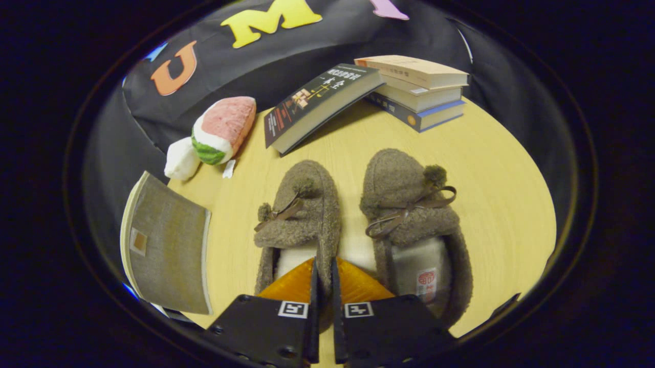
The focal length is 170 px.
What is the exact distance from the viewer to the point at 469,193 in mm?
168

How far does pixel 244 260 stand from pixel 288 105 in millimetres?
369

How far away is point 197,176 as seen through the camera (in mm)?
395

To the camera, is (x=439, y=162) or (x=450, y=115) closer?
(x=439, y=162)

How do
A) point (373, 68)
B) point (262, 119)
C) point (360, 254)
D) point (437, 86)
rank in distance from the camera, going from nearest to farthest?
point (360, 254)
point (437, 86)
point (373, 68)
point (262, 119)

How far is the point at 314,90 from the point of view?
0.294m

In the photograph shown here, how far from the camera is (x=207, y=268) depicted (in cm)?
19.5

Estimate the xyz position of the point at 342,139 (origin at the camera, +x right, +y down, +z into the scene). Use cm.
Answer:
(2.0, -10.6, 30.8)

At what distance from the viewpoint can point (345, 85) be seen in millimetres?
245

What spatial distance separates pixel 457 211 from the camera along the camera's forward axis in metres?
0.161

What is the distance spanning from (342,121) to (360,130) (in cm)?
6.7

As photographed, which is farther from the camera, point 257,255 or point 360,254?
point 257,255

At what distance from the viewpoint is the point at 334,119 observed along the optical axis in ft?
1.199

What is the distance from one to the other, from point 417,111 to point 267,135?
303mm

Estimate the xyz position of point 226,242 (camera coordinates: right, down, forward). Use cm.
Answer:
(-18.1, 10.9, 22.4)

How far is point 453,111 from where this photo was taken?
0.825 feet

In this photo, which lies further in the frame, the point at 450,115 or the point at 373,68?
the point at 450,115

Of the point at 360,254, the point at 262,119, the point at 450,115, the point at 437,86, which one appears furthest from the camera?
the point at 262,119

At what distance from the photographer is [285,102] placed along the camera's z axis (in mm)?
343

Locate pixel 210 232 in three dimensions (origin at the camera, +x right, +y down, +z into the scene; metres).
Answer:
(-0.242, 0.103, 0.248)

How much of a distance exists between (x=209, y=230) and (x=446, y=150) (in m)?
0.477

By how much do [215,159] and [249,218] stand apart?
190 millimetres

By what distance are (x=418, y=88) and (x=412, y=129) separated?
101 millimetres
